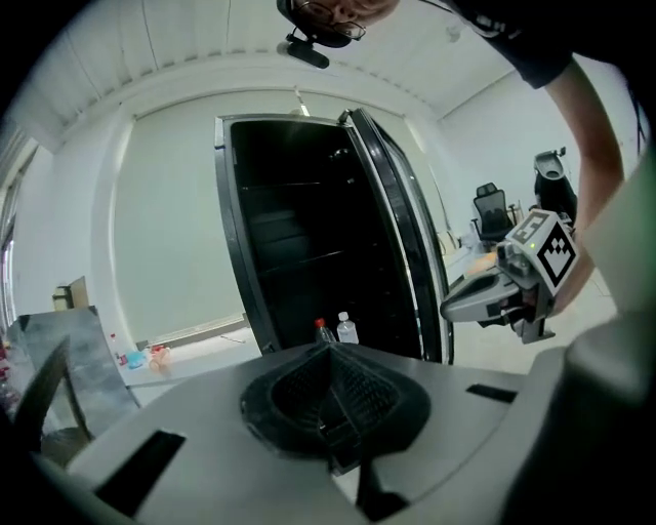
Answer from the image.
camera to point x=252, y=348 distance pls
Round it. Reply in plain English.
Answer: From where the picture was taken, point x=252, y=348 is about 67 cm away.
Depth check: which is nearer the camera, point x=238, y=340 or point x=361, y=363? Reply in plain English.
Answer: Looking at point x=238, y=340 and point x=361, y=363, what sits nearer the lens is point x=361, y=363.
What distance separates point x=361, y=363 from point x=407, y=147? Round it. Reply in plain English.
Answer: The actual distance between point x=361, y=363 and point x=407, y=147 is close to 264 cm.
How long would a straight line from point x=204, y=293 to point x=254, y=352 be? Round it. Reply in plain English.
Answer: Taking depth into account, point x=204, y=293 and point x=254, y=352 are 51 cm apart.
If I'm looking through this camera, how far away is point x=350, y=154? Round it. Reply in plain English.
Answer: In this image, the depth of point x=350, y=154 is roughly 41 cm.
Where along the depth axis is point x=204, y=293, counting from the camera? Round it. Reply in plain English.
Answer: Relative to the camera, point x=204, y=293 sits at a depth of 82 cm.
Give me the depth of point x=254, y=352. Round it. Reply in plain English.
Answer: Measured from the camera, point x=254, y=352 is 67 cm away.
